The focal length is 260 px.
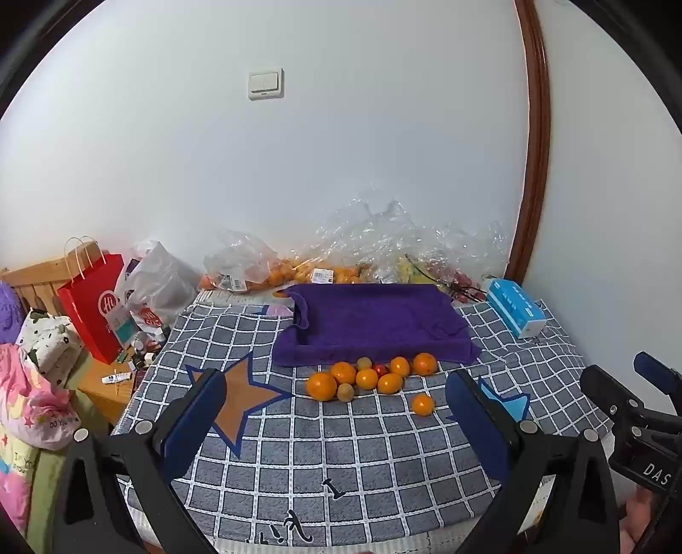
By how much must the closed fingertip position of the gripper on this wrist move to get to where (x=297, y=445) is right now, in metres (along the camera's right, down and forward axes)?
(-0.050, 0.157, 0.166)

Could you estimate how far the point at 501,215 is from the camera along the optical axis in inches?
26.81

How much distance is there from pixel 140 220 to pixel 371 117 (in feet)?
2.38

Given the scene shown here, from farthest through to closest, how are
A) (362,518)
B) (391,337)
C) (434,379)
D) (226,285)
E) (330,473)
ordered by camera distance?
(226,285) → (391,337) → (434,379) → (330,473) → (362,518)

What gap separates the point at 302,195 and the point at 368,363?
0.45 m

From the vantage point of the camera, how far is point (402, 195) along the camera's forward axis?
2.123 feet

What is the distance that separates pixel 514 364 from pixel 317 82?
2.506ft

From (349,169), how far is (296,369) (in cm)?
48.8

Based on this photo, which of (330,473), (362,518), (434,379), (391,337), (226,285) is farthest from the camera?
(226,285)

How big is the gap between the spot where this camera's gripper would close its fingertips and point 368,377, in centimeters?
27.3

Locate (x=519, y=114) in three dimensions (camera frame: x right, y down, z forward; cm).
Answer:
(56.2, -55.7, 50.7)

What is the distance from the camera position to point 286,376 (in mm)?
401

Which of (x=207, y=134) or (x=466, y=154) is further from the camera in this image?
(x=466, y=154)

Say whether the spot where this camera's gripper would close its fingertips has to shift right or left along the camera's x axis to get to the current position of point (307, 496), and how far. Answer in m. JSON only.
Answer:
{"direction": "left", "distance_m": 0.034}

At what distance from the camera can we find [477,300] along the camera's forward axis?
60.4 centimetres

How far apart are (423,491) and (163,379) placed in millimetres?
431

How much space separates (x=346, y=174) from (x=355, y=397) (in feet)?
1.71

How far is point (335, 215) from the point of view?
1.979 ft

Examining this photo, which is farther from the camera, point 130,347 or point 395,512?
point 130,347

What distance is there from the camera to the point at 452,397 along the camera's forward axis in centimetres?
10.2

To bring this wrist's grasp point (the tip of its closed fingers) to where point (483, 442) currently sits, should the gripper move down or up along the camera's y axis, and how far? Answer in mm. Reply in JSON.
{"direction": "down", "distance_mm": 17}

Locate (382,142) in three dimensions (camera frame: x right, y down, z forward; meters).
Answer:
(0.117, -0.387, 0.574)

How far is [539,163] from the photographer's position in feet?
1.79

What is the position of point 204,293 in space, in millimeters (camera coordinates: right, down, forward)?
(-335, -6, 608)

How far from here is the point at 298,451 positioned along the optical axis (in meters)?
0.29

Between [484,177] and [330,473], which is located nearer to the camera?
[330,473]

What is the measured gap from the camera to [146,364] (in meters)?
0.58
